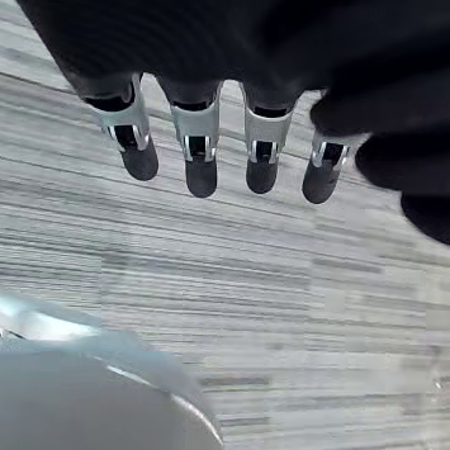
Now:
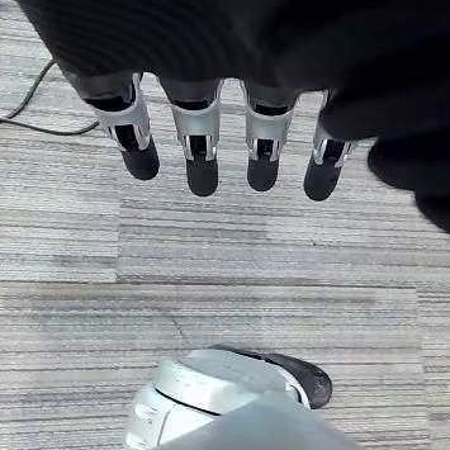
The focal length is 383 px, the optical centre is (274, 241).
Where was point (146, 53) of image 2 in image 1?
on the gripper
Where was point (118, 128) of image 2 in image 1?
on the gripper
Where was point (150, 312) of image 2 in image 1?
hidden
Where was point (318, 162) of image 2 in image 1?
on the gripper
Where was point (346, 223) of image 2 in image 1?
hidden
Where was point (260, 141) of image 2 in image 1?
on the gripper
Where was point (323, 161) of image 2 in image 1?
on the gripper
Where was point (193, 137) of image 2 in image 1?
on the gripper
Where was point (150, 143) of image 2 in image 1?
on the gripper
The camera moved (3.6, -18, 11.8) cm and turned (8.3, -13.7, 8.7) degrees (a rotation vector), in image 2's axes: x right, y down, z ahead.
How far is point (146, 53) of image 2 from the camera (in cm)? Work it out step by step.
Same point in image 1: it moves with the camera, so can't triangulate
Depth ≈ 7.9 cm
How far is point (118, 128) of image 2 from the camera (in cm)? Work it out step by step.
Same point in image 1: it moves with the camera, so can't triangulate
Depth ≈ 14.0 cm
